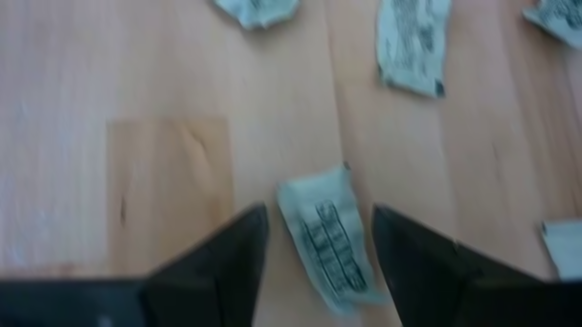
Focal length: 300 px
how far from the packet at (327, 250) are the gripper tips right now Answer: About 0.5 inches
